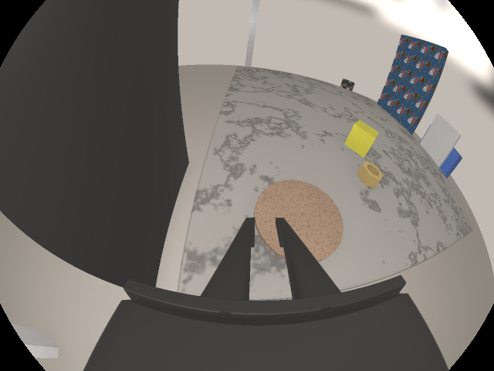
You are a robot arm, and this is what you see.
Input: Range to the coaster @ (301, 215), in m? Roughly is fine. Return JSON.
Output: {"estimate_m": 0.14}
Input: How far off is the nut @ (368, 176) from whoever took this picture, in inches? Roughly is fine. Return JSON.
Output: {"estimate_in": 7}
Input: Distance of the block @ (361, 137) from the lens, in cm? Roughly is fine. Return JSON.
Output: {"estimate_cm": 22}
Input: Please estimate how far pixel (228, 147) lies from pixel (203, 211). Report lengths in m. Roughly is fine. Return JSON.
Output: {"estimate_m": 0.09}
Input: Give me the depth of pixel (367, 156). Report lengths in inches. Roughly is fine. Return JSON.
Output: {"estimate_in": 9}
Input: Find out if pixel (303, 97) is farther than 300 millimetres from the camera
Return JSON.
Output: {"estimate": true}
